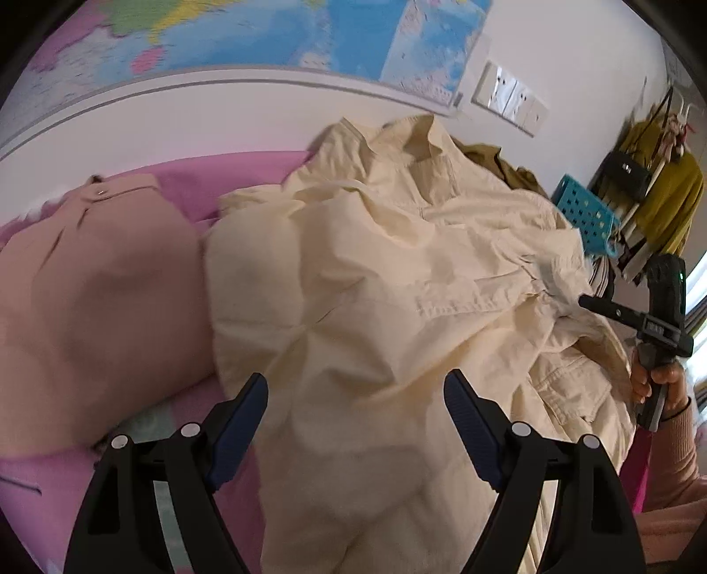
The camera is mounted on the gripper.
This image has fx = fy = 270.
Input: Guess how far the large cream jacket located at (x=398, y=274) is from the lens. I need it in centimeters.
Output: Approximately 22.0 cm
Input: I want to know how far the pink bed located at (x=248, y=172) is from the camera. I need it in centimeters.
Output: Approximately 29.3 cm
Input: Which has more distance from the camera: pixel (x=193, y=231) or pixel (x=572, y=324)?
Output: Pixel (x=572, y=324)
